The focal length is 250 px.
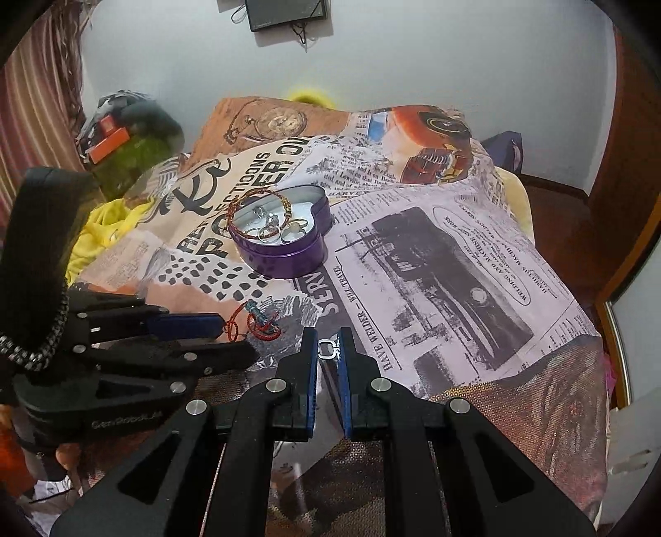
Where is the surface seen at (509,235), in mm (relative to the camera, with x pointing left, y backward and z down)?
(-189, -205, -38)

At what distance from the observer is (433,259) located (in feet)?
0.622

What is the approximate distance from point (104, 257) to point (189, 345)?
21.5 cm

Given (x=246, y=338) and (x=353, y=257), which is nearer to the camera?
(x=246, y=338)

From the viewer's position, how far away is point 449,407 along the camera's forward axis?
0.063 m

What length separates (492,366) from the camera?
119mm

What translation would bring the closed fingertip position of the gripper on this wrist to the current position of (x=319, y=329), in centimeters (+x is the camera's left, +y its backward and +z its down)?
(0.2, -3.3, 0.0)

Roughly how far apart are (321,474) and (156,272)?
23.0cm

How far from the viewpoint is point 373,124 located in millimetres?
607

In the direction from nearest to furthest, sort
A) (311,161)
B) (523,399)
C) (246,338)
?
1. (523,399)
2. (246,338)
3. (311,161)

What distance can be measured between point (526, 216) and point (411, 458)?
476mm

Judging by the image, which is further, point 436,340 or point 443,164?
point 443,164

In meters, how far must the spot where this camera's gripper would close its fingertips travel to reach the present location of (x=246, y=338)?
0.070

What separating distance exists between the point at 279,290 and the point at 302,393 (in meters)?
0.127

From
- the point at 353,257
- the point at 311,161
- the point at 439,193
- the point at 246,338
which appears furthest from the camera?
the point at 311,161

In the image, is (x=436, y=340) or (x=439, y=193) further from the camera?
(x=439, y=193)

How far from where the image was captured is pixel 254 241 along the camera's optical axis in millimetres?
217

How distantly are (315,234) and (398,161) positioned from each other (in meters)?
0.221

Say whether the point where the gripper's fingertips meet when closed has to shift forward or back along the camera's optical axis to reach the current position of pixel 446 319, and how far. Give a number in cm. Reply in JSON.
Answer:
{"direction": "forward", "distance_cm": 1.9}

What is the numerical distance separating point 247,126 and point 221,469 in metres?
0.666

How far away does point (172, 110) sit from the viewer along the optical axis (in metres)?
1.244

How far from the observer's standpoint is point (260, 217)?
25.4 cm

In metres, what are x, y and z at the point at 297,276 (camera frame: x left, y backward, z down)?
(0.020, -0.207, 0.002)

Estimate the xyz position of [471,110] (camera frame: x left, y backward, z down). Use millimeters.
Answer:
(-833, -1027, -908)

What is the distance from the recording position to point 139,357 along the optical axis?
0.094 metres

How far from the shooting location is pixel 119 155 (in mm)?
1039

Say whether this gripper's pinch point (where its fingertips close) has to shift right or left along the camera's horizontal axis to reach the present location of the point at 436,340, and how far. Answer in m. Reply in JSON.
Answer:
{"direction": "right", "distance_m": 0.067}
